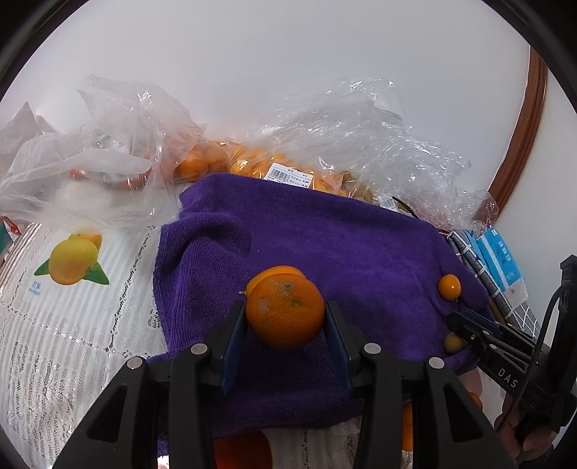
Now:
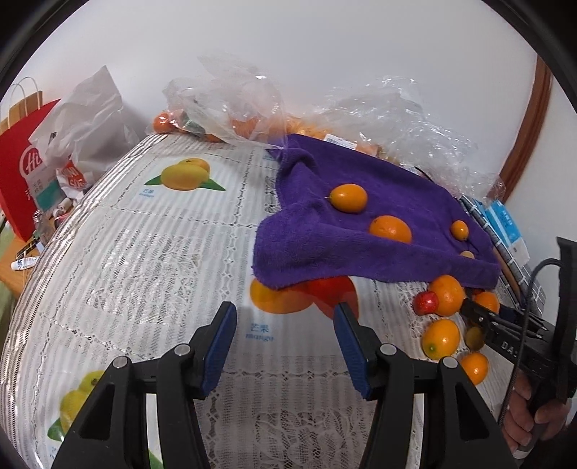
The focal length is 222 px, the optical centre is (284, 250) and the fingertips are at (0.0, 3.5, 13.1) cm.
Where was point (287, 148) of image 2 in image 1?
[176, 219]
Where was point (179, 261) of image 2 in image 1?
[58, 401]
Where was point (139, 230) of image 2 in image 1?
[26, 347]
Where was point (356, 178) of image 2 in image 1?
[307, 231]
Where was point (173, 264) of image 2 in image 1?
[54, 405]
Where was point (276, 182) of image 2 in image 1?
[155, 284]
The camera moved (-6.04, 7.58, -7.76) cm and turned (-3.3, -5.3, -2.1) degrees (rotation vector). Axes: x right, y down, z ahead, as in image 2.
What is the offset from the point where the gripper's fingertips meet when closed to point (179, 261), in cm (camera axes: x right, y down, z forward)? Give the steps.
Match in image 1: (58, 401)
Lens distortion: too large to triangulate
Estimated depth ≈ 14.8 cm
Right of the camera ≈ -7.7 cm
Down from the camera ≈ 0.8 cm
Offset = (right, down, depth) - fingertips = (-7.7, 0.8, 14.8) - (0.0, 3.5, 13.1) = (-7.7, -2.7, 1.7) cm
Between the fingers? no
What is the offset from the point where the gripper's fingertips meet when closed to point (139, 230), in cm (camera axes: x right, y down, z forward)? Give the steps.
Match in image 1: (26, 347)
Lens distortion: too large to triangulate
Estimated depth ≈ 15.6 cm
Right of the camera ≈ -12.2 cm
Down from the camera ≈ -1.7 cm
Offset = (right, down, depth) - fingertips = (-12.2, -1.7, 15.6) - (0.0, 3.5, 13.1) = (-12.2, -5.2, 2.5) cm
Between the fingers? no
